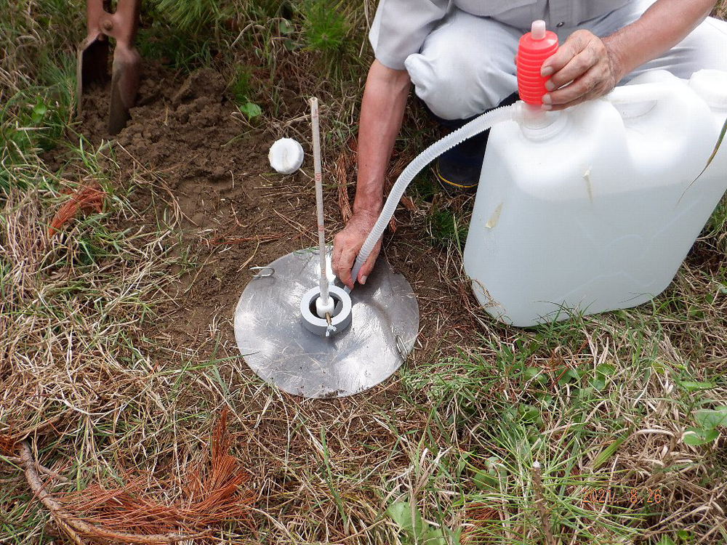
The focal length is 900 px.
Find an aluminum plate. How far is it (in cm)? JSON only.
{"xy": [313, 352], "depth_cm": 145.9}
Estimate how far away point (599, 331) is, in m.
1.447
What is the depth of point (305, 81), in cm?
176.7
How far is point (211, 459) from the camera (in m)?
1.325
